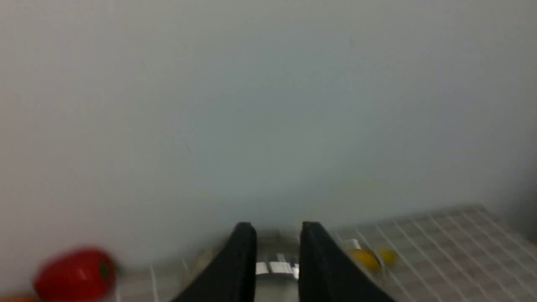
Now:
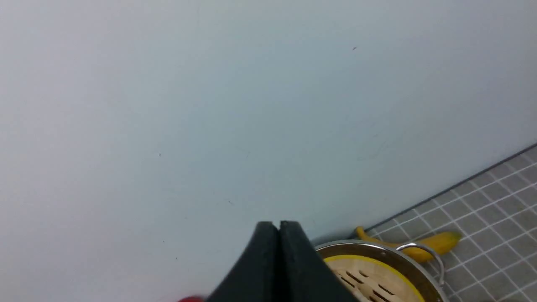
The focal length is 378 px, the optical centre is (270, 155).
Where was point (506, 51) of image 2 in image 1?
[514, 130]
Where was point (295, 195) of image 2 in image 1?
[290, 201]
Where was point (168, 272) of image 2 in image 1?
[130, 237]
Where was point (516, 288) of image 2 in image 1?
out of view
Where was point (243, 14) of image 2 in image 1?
out of view
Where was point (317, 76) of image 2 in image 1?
[352, 71]
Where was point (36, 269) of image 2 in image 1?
[1, 160]
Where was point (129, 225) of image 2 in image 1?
[119, 152]
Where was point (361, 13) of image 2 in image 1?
[408, 26]
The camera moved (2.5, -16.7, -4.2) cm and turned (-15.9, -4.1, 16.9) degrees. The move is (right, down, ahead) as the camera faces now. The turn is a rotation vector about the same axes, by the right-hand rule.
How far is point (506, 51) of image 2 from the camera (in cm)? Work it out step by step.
In image 1: (514, 130)
Lens distortion: small
With the camera's turn undone = (514, 130) rotated by (15.9, 4.1, -16.9) degrees = (541, -70)
Shift in y = -70 - 51 = -121 px
Pixels from centre = -70 - 155 = -225 px
Depth = (focal length · move down - pixels from centre · move ahead) / shift = (378 · (-16.7) - (-225) · (-4.2)) / (-121) = (-6312.6 - 945) / (-121) = -7257.6 / (-121) = 60.0 cm
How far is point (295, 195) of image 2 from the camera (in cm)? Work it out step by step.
In image 1: (290, 201)
Lens distortion: small
With the camera's turn undone = (290, 201) rotated by (15.9, 4.1, -16.9) degrees = (314, 85)
Shift in y = 85 - 195 = -110 px
Pixels from centre = 85 - 155 = -70 px
Depth = (focal length · move down - pixels from centre · move ahead) / shift = (378 · (-16.7) - (-70) · (-4.2)) / (-110) = (-6312.6 - 294) / (-110) = -6606.6 / (-110) = 60.1 cm
